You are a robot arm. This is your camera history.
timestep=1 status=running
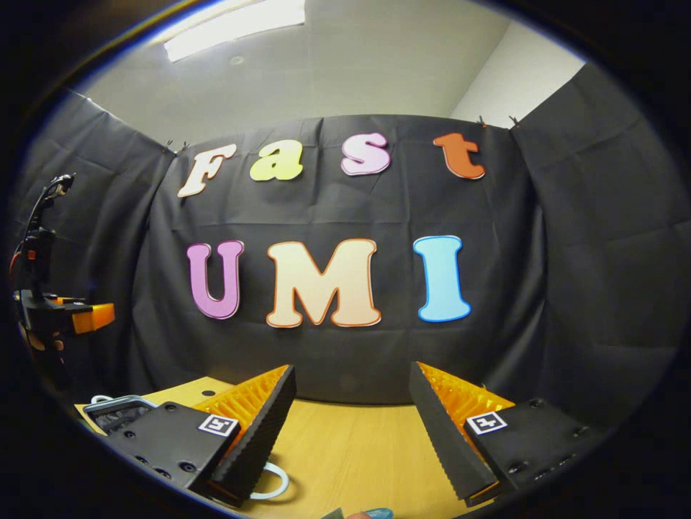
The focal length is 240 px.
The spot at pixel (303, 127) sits 0.943 meters from the camera.
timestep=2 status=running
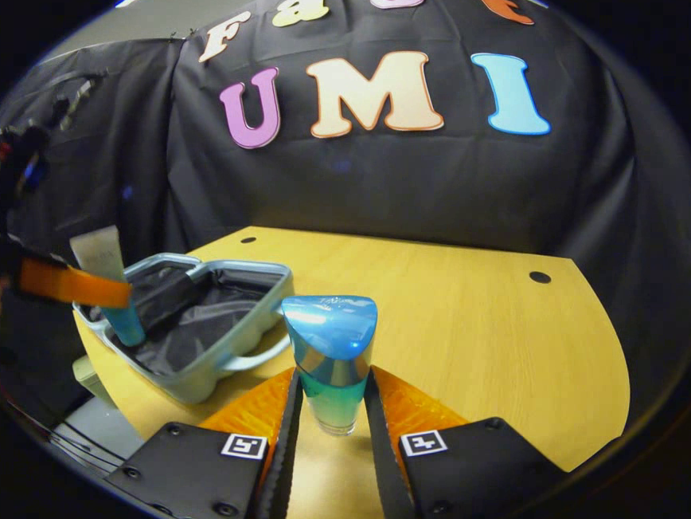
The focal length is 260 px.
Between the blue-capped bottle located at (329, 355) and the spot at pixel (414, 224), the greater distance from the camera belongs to the spot at pixel (414, 224).
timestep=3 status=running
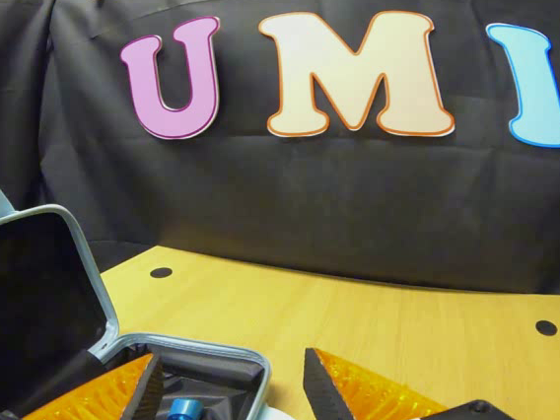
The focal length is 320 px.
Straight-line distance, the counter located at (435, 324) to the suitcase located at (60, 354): 0.599 meters.
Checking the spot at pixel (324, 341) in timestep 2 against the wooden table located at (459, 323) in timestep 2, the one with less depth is the spot at pixel (324, 341) in timestep 2.
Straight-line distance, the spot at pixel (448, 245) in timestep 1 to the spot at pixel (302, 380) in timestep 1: 0.711 meters.
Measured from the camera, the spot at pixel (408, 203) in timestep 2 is 0.688 meters away.
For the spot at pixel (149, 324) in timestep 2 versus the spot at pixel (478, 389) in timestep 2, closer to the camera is the spot at pixel (478, 389) in timestep 2.
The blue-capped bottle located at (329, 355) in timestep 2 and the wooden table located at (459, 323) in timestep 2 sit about 0.366 meters from each other.
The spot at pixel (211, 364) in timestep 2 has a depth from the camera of 0.261 meters.
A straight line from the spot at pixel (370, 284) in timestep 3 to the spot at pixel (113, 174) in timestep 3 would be 0.730 meters long.
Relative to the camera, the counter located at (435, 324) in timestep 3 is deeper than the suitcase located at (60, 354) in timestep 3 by 0.223 meters.
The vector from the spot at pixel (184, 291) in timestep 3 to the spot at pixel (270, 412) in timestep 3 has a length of 0.393 meters.
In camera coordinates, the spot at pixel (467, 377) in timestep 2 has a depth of 0.283 meters.
